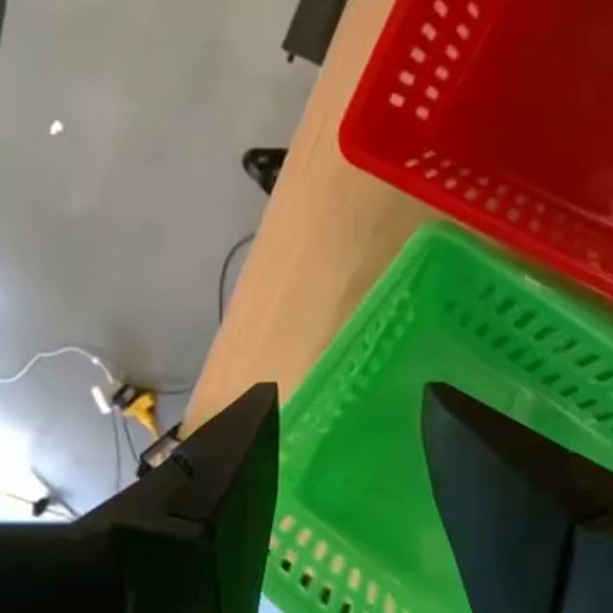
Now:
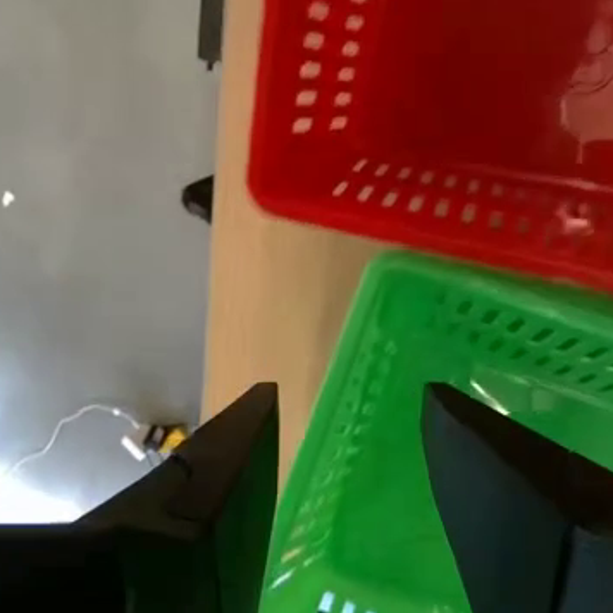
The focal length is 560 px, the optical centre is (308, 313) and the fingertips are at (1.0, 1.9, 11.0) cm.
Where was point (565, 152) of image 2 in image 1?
[608, 193]
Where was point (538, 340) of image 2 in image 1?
[541, 339]
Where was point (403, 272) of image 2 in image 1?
[448, 243]
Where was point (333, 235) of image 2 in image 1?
[392, 199]
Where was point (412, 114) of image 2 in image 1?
[486, 125]
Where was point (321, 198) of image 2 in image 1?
[394, 163]
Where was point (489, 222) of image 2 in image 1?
[530, 227]
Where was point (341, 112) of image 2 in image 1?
[428, 104]
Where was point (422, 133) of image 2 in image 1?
[490, 143]
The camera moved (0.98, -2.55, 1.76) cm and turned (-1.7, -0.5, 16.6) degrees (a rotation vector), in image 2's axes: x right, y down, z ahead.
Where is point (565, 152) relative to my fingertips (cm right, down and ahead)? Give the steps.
Same point in image 1: (608, 193)
Lens distortion: small
Without the rotation = (608, 193) rotated by (1.7, 0.5, -16.6) degrees = (567, 92)
Parallax in y = 92 - 152 = -60 px
Pixels from centre = 92 - 313 = -221 px
Depth = (focal length × move down - pixels from centre × move ahead) / parallax = (560 × (-2.55) - (-221) × 1.76) / (-60) = (-1428 - (-388.96)) / (-60) = -1039.04 / (-60) = 17.3 cm
Right of the camera = (x - centre x) × depth / focal length = (565 - 308) × 17.3 / 560 = 7.9 cm
Down from the camera = (y - centre y) × depth / focal length = (152 - 313) × 17.3 / 560 = -5.0 cm
From the fingertips = (right, down, depth) - fingertips = (7.9, -5.0, 17.3) - (1.0, 1.9, 11.0) = (6.9, -6.9, 6.3) cm
Would closing now pinch that exact spot? no
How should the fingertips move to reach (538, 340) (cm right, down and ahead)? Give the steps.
Same point in image 1: (541, 339)
Lens distortion: small
Without the rotation = (541, 339) rotated by (1.7, 0.5, -16.6) degrees = (542, 254)
Parallax in y = 254 - 340 = -86 px
Pixels from centre = 254 - 313 = -59 px
Depth = (focal length × move down - pixels from centre × move ahead) / parallax = (560 × (-2.55) - (-59) × 1.76) / (-86) = (-1428 - (-103.84)) / (-86) = -1324.16 / (-86) = 15.4 cm
Right of the camera = (x - centre x) × depth / focal length = (538 - 308) × 15.4 / 560 = 6.3 cm
Down from the camera = (y - centre y) × depth / focal length = (340 - 313) × 15.4 / 560 = 0.7 cm
From the fingertips = (right, down, depth) - fingertips = (6.3, 0.7, 15.4) - (1.0, 1.9, 11.0) = (5.3, -1.2, 4.4) cm
Would closing now pinch that exact spot? no
